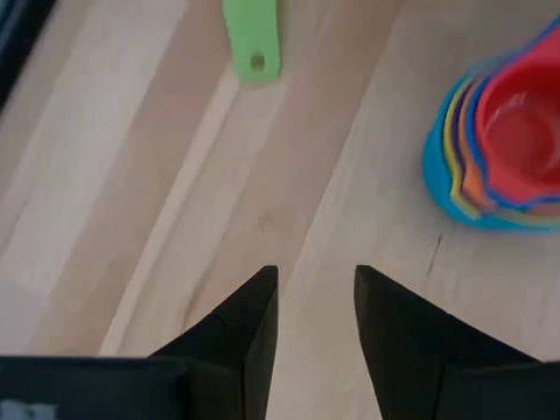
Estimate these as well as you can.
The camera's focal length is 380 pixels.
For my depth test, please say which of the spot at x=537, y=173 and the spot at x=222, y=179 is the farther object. The spot at x=222, y=179.
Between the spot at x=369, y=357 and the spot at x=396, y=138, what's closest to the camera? The spot at x=369, y=357.
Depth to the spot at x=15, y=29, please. 26.6 cm.
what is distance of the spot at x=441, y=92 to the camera 23.6 cm.
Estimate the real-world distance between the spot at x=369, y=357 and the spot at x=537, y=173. 14.0 cm.
